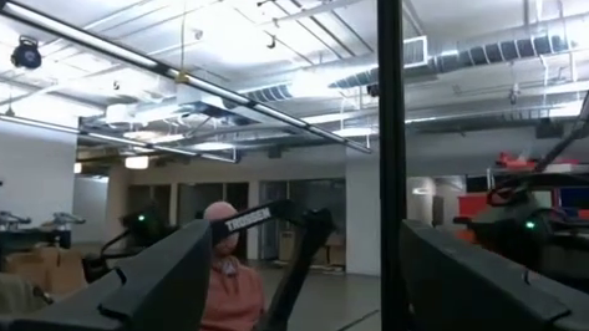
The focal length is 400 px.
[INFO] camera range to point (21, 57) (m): 3.76
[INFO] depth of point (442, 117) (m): 4.88
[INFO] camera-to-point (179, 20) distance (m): 3.46
